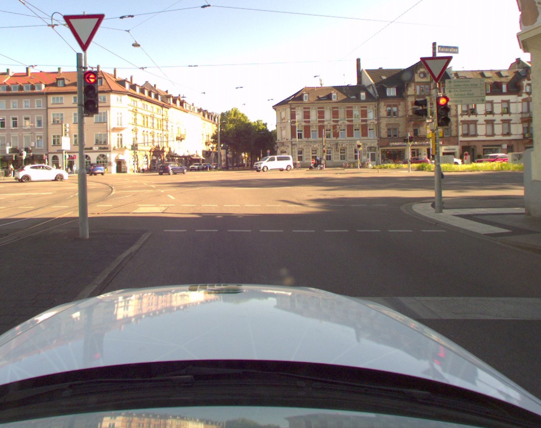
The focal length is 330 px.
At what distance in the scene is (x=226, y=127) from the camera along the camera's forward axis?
65.3 metres

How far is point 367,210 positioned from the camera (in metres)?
10.4

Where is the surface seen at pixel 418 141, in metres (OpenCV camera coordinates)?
(24.10, -12.24, 59.27)

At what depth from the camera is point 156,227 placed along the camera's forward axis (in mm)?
7082

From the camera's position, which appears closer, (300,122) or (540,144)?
(540,144)

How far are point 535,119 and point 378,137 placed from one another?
54162 mm

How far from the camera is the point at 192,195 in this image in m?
13.3

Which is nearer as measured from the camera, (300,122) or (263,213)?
(263,213)

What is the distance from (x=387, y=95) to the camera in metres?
59.5

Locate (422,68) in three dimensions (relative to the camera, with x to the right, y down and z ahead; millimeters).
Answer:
(4096, -3976, 9431)

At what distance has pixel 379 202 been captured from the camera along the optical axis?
39.6 ft

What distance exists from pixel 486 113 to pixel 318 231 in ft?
223

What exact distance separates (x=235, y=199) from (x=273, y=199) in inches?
56.0

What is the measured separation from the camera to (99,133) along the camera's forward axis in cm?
5204

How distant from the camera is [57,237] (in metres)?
5.86

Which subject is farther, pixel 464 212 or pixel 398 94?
pixel 398 94

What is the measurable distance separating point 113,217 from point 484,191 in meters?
15.2

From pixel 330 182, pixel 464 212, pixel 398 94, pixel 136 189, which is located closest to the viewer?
pixel 464 212

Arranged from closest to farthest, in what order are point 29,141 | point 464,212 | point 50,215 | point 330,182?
point 50,215
point 464,212
point 330,182
point 29,141

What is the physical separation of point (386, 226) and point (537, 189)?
350cm

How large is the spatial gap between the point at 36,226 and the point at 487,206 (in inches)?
472

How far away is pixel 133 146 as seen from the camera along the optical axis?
54.3 metres

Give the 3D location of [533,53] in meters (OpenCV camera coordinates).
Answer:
(5.86, -3.63, 8.21)
